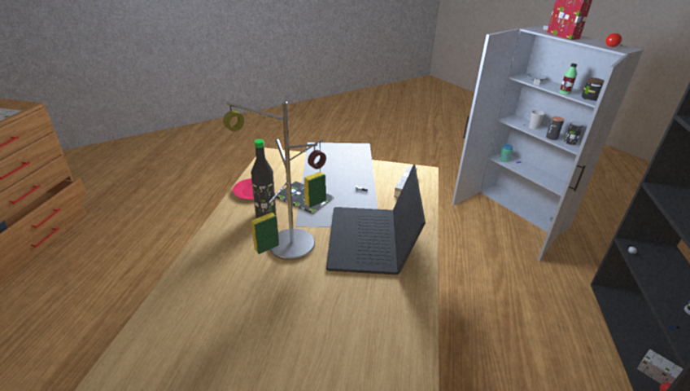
- From the camera's point of view, which is nearer: the laptop at (377, 234) or the sponge at (265, 233)?
(A) the laptop
(B) the sponge
- B
- Next, the distance between the spot at (11, 262) and the spot at (360, 217).
(A) 6.0 feet
(B) 10.5 feet
- A
- quick q: the spot at (278, 252) under 2 feet from the cam?
(A) No
(B) Yes
- A
- Looking at this photo, what's the depth of the spot at (342, 248)?
(A) 4.5 feet
(B) 2.2 feet
- A
- Looking at this photo, what's the depth of the spot at (11, 262)?
(A) 4.0 feet
(B) 6.9 feet
- B
- What's the camera's distance to the spot at (360, 248)?
(A) 9.7 feet
(B) 4.5 feet
- B
- Tell me how far into the scene the spot at (364, 263) sits, measured from the camera.
(A) 4.3 feet
(B) 2.2 feet
- A
- Any idea how far the laptop at (377, 234) is from the sponge at (265, 233)?
(A) 3.1 feet
(B) 1.4 feet
- B
